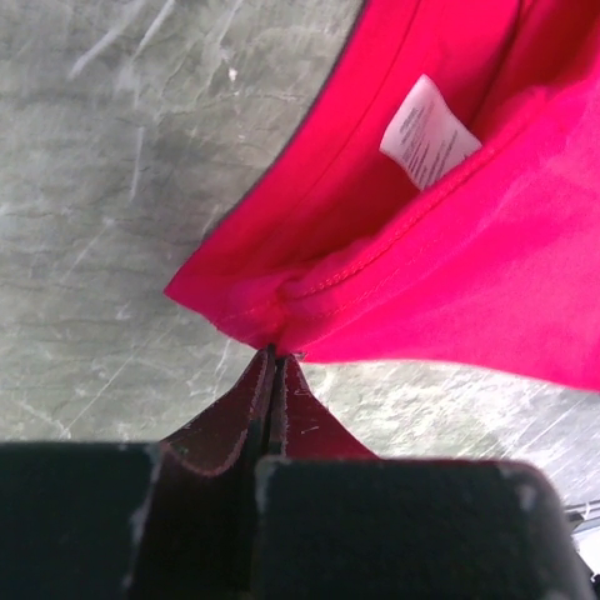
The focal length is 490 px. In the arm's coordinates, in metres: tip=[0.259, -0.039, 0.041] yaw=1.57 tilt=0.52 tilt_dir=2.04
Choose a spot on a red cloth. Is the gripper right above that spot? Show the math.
Red cloth: pixel (545, 261)
Spot straight below the gripper: (264, 339)
Offset right in the picture ≈ 0.150 m
Offset up in the picture ≈ -0.020 m (measured in the arm's xy plane; from this camera angle, the point appears above the landing spot)
Picture right, in the arm's axes = (cos(yaw), sin(yaw)) = (cos(1.57), sin(1.57)) = (0.001, 1.000)
Picture up, in the arm's axes = (-sin(yaw), cos(yaw)) = (-1.000, 0.001)
Move = offset right · picture right + offset up · picture up = 0.150 · (0.001, 1.000) + (-0.020) · (-1.000, 0.001) = (0.020, 0.150) m
New position = tip + move = (0.259, -0.039) + (0.020, 0.150) = (0.279, 0.111) m
Distance to move = √(0.020² + 0.150²) = 0.151 m
Lined up (within 0.02 m)? 0.151 ≥ 0.02, so no
